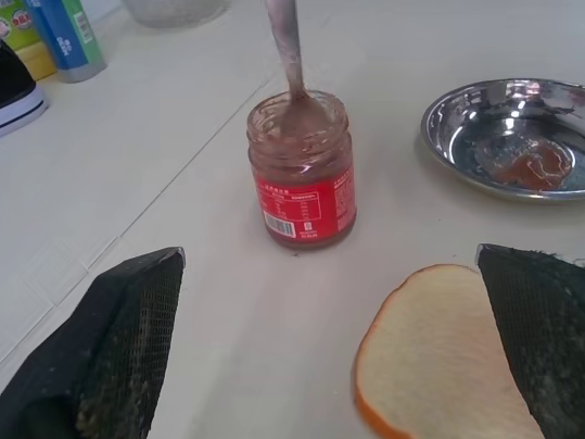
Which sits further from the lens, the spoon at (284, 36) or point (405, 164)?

point (405, 164)

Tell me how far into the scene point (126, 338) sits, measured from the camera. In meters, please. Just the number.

0.067

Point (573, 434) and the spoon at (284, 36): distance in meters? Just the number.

0.181

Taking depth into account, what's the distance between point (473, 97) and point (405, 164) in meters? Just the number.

0.078

